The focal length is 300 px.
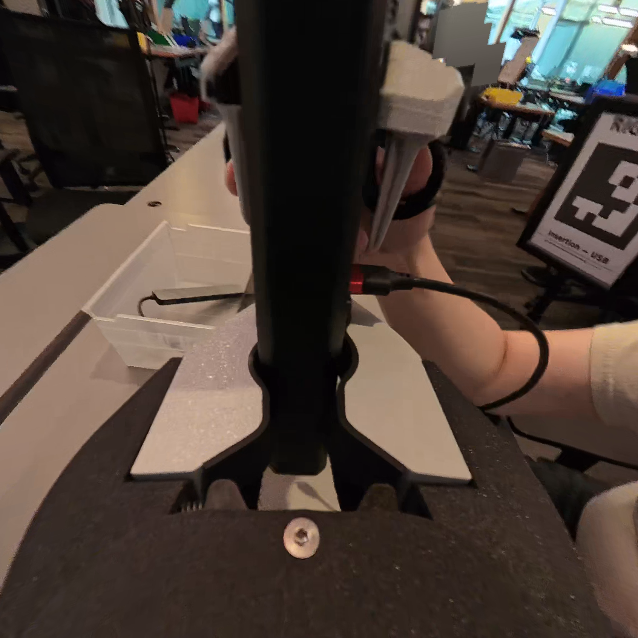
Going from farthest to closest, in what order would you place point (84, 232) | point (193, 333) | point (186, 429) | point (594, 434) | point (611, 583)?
point (84, 232)
point (594, 434)
point (611, 583)
point (193, 333)
point (186, 429)

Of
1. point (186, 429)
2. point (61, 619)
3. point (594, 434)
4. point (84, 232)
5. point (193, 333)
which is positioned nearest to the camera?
point (61, 619)

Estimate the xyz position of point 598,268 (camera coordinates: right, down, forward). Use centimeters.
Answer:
(57.5, -10.3, 65.9)

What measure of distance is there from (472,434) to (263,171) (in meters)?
0.074

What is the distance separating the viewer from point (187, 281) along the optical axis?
0.496 metres

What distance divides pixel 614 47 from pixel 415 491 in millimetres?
7695

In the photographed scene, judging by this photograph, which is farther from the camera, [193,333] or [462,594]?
[193,333]

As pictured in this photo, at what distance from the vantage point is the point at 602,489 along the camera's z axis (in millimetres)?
480

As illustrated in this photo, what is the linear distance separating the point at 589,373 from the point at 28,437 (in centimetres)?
55.8

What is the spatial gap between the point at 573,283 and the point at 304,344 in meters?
2.616

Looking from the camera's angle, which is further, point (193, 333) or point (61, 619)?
point (193, 333)

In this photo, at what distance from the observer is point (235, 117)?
8.7 cm

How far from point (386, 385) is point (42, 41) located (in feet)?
5.552

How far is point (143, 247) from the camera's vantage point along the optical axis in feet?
1.274

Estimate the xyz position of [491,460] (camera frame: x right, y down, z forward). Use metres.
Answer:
(0.037, 0.031, 0.067)

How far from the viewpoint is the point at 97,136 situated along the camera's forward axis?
3.956 ft

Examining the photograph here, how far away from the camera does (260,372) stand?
0.301ft

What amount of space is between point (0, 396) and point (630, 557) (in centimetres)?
70.5

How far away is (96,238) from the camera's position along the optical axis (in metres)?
0.569

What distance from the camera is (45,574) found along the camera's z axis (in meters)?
0.045

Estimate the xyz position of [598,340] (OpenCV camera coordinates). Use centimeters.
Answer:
(27.1, 2.2, 31.0)

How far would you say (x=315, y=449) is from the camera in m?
0.102

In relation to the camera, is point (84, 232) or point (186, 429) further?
point (84, 232)
